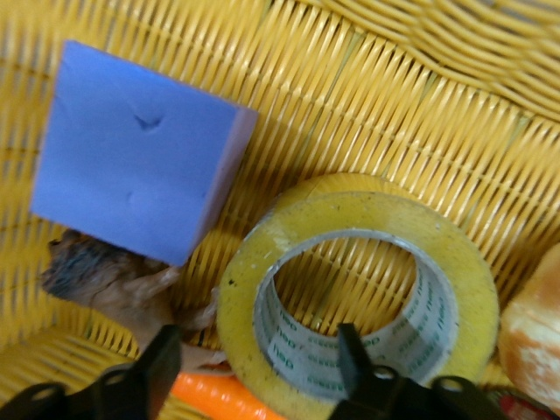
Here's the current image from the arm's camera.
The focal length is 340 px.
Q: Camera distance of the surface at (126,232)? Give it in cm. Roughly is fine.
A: Close to 12 cm.
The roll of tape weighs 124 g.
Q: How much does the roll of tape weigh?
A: 124 g
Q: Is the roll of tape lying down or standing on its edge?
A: The roll of tape is lying down on its side, with its hole facing the camera.
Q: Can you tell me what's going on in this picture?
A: A black gripper reaches into a yellow woven basket holding a blue-purple block, a roll of tape, an orange item, a wrinkled brown object and something bread-like at the right edge.
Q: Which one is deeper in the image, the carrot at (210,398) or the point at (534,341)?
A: That's the carrot.
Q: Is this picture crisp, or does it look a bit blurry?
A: It looks a bit soft and blurry, especially toward the edges.
